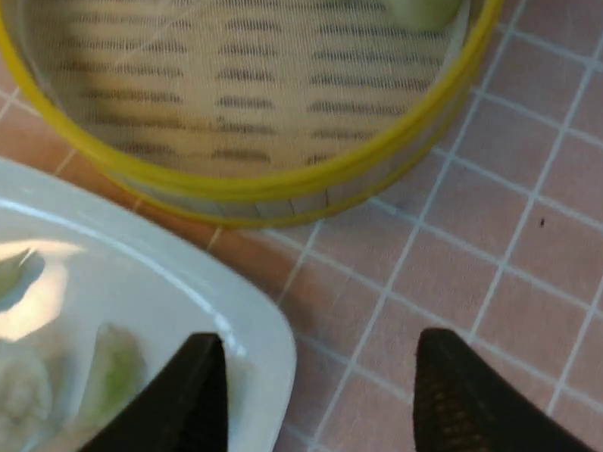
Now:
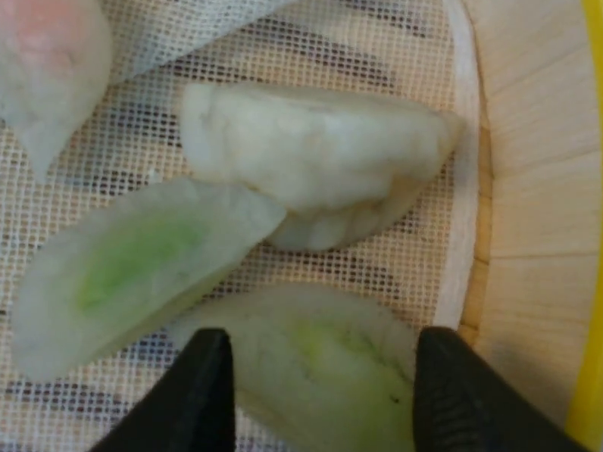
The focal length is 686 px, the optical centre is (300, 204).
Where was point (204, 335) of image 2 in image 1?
on the gripper
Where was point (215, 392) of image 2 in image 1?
on the gripper
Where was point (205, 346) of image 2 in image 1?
on the gripper
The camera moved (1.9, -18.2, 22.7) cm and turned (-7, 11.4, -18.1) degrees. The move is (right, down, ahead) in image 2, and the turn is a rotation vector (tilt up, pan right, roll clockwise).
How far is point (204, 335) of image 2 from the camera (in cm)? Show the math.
Match in image 1: it moves with the camera, so can't triangulate
Depth by eye ~ 11.3 cm
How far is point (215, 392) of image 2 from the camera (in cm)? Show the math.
Match in image 1: it moves with the camera, so can't triangulate
Depth by eye ~ 9.8 cm
